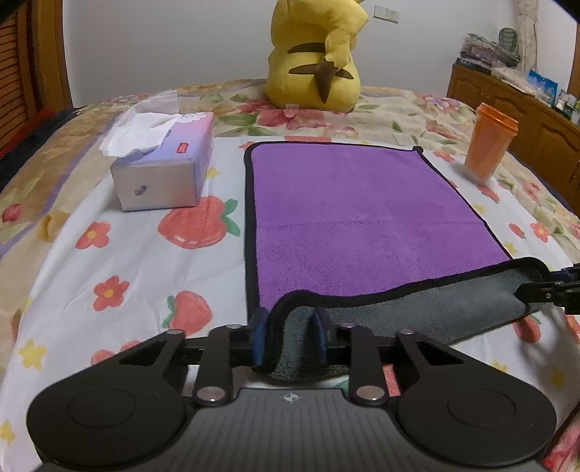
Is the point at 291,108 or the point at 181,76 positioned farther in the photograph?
the point at 181,76

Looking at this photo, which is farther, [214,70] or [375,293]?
[214,70]

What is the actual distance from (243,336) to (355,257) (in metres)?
0.147

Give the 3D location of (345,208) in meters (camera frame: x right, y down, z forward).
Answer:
(0.053, -0.045, 0.273)

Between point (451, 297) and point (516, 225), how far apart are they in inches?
10.17

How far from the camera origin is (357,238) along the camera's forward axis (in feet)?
0.793

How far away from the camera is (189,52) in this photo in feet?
3.730

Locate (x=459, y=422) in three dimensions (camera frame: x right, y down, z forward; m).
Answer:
(0.037, 0.038, 0.042)

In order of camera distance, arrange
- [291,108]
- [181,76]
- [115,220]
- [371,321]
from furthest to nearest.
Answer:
[181,76]
[291,108]
[115,220]
[371,321]

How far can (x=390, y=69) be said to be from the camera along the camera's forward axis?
1375 mm

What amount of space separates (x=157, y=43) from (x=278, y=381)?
1.723m

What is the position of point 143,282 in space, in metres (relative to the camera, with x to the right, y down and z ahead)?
(-0.119, 0.024, 0.188)

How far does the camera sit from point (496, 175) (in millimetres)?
462

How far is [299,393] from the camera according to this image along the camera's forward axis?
6.1cm

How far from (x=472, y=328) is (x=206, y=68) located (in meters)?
1.669

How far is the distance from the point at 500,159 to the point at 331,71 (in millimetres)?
385

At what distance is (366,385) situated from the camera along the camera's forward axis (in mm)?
63

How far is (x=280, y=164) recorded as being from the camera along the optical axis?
32.7 cm

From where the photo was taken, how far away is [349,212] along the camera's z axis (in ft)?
0.880

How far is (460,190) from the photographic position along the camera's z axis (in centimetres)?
35.2

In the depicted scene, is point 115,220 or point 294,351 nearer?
point 294,351

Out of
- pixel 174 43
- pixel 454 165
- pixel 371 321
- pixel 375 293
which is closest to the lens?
pixel 371 321

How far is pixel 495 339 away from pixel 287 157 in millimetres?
319
